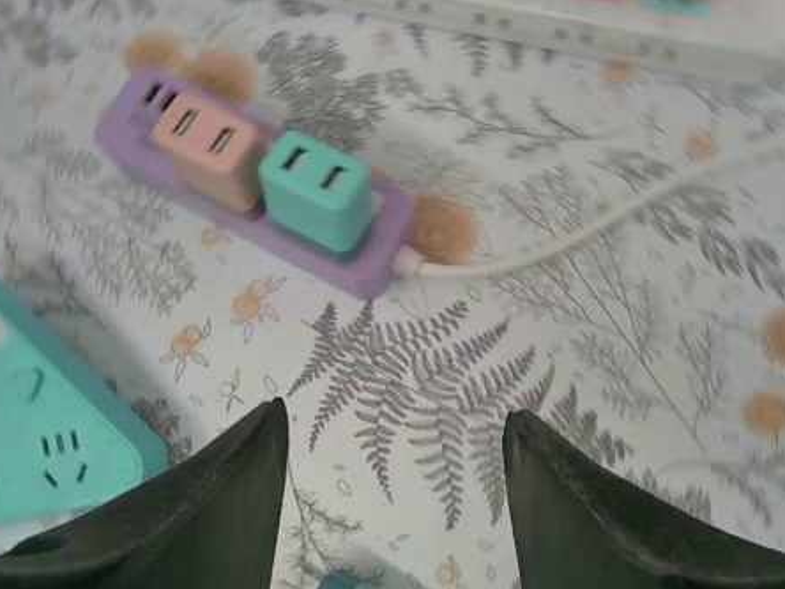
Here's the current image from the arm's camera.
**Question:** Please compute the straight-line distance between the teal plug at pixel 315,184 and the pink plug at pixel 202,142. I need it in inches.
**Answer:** 2.0 inches

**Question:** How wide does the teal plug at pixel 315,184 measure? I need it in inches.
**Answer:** Approximately 2.0 inches.

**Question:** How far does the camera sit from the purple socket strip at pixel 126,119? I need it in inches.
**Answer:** It's 13.2 inches away.

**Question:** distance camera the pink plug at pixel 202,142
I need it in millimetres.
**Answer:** Approximately 278 millimetres.

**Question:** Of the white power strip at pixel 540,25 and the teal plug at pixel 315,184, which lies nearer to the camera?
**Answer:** The teal plug is closer to the camera.

